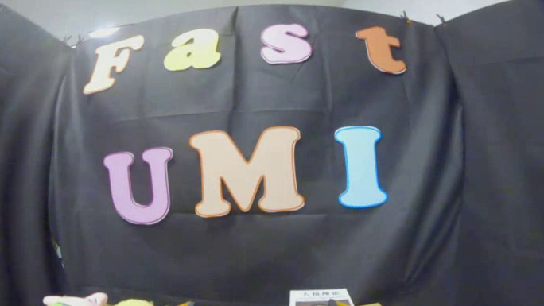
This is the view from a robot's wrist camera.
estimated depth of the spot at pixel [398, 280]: 29.6 inches.
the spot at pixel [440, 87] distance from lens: 32.2 inches.
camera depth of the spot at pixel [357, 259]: 30.8 inches.
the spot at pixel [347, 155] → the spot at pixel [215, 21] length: 32.7 inches.
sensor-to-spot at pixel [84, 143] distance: 36.0 inches.
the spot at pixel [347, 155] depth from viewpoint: 33.8 inches.
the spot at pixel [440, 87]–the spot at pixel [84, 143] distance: 56.4 inches.
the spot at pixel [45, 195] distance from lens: 31.3 inches.
